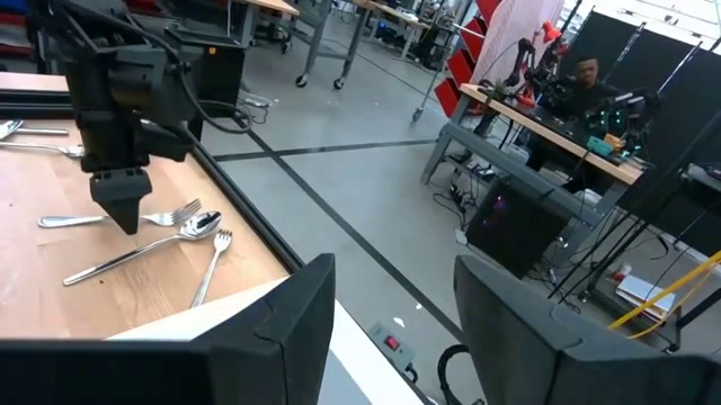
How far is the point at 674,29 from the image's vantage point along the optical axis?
127.81 inches

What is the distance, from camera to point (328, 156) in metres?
2.856

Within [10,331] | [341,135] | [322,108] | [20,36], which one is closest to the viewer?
[10,331]

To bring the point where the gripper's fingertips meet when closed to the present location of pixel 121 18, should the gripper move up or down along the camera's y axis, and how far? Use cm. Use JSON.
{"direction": "up", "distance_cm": 22.0}

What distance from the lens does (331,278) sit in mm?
91

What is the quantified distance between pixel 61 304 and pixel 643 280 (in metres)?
3.078

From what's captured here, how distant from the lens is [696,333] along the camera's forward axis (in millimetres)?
2396

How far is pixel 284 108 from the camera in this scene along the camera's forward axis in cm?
334.0

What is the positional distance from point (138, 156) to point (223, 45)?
7.714 feet

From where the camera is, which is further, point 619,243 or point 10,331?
point 619,243

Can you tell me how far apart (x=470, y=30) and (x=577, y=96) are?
4.750 ft

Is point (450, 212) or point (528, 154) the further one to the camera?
point (528, 154)

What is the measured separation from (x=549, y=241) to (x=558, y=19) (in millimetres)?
2710

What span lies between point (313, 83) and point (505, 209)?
281.3 centimetres

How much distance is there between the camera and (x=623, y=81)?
11.669ft

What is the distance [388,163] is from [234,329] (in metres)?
3.117

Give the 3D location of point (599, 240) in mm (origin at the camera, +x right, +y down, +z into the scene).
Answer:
(1599, 238, 2427)

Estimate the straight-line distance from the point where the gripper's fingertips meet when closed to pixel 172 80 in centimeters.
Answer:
38.0

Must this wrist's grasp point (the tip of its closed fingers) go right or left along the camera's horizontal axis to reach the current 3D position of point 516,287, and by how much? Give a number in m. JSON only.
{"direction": "right", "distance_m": 0.024}

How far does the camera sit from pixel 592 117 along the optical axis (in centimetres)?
244.3

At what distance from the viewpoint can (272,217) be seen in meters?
2.031

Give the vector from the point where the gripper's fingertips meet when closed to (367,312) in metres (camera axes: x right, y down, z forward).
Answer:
(0.018, 0.484, 1.596)

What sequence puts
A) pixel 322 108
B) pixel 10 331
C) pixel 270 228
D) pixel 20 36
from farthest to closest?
pixel 322 108, pixel 20 36, pixel 270 228, pixel 10 331

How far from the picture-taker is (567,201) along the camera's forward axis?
2.188 meters

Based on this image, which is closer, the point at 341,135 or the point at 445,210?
the point at 445,210

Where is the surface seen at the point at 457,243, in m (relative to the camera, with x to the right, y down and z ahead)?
(0.656, 0.265, 2.488)

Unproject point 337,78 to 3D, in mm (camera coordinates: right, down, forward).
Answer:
(-306, -1598, 4595)
